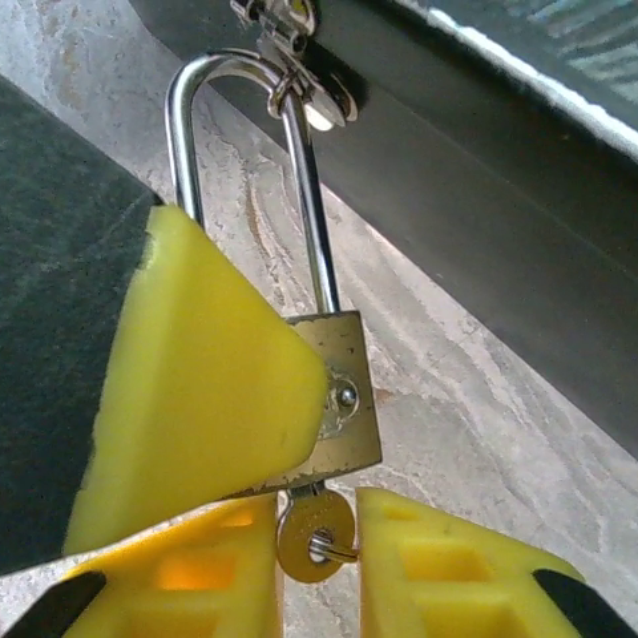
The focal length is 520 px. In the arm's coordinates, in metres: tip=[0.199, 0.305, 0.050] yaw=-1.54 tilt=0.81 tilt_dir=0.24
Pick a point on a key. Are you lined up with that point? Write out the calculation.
Key: pixel (313, 542)
Going straight down, the gripper lands at: (320, 515)
Error right in the image: about 0.001 m
Error up in the image: about -0.004 m
Image right, in the arm's axes = (cos(yaw), sin(yaw)) = (cos(-1.54), sin(-1.54)) = (0.031, -1.000)
Image up, in the arm's axes = (-sin(yaw), cos(yaw)) = (1.000, 0.031)
Move = error right * image right + error up * image up = 0.001 * (0.031, -1.000) + (-0.004) * (1.000, 0.031) = (-0.004, -0.001) m
New position = tip + move = (0.199, 0.305) + (-0.004, -0.001) = (0.195, 0.304) m
Length of the move = sqrt((-0.004)^2 + (-0.001)^2) = 0.004 m
Lined up (within 0.02 m)? 0.004 < 0.02, so yes
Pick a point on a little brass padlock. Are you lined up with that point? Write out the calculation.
Little brass padlock: pixel (336, 399)
Going straight down, the gripper lands at: (320, 515)
Error right in the image: about 0.007 m
Error up in the image: about 0.018 m
Image right, in the arm's axes = (cos(yaw), sin(yaw)) = (cos(-1.54), sin(-1.54)) = (0.031, -1.000)
Image up, in the arm's axes = (-sin(yaw), cos(yaw)) = (1.000, 0.031)
Move = error right * image right + error up * image up = 0.007 * (0.031, -1.000) + 0.018 * (1.000, 0.031) = (0.018, -0.006) m
New position = tip + move = (0.199, 0.305) + (0.018, -0.006) = (0.217, 0.299) m
Length of the move = sqrt(0.018^2 + (-0.006)^2) = 0.019 m
Lined up (within 0.02 m)? 0.019 < 0.02, so yes
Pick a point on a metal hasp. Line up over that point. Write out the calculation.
Metal hasp: pixel (293, 60)
Going straight down, the gripper lands at: (320, 515)
Error right in the image: about 0.002 m
Error up in the image: about 0.075 m
Image right, in the arm's axes = (cos(yaw), sin(yaw)) = (cos(-1.54), sin(-1.54)) = (0.031, -1.000)
Image up, in the arm's axes = (-sin(yaw), cos(yaw)) = (1.000, 0.031)
Move = error right * image right + error up * image up = 0.002 * (0.031, -1.000) + 0.075 * (1.000, 0.031) = (0.075, 0.000) m
New position = tip + move = (0.199, 0.305) + (0.075, 0.000) = (0.274, 0.305) m
Length of the move = sqrt(0.075^2 + 0.000^2) = 0.075 m
Lined up to begin with (within 0.02 m)? 0.075 >= 0.02, so no
